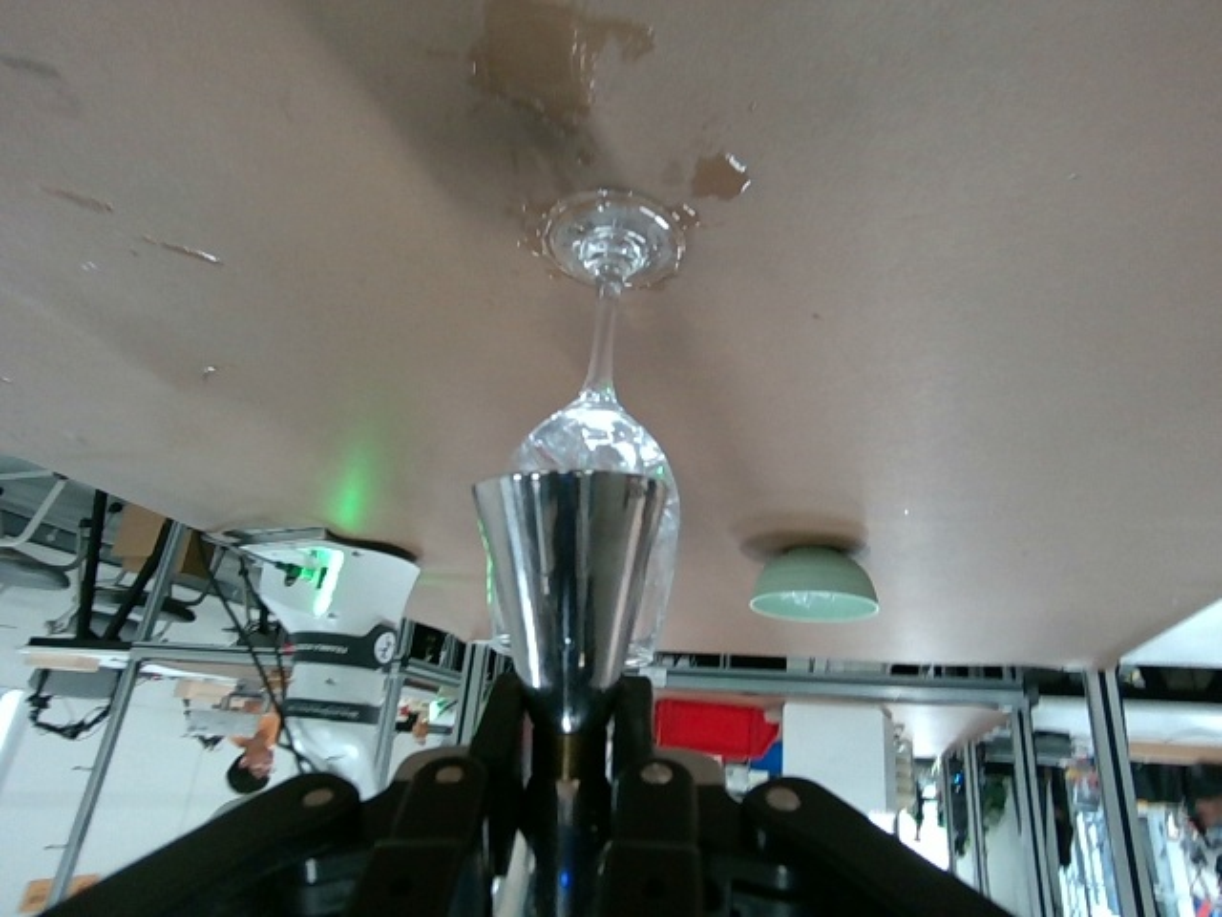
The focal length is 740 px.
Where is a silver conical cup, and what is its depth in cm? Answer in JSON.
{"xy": [566, 533], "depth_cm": 14.3}
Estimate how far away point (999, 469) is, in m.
0.562
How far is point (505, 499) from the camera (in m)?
0.147
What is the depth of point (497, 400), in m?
0.528
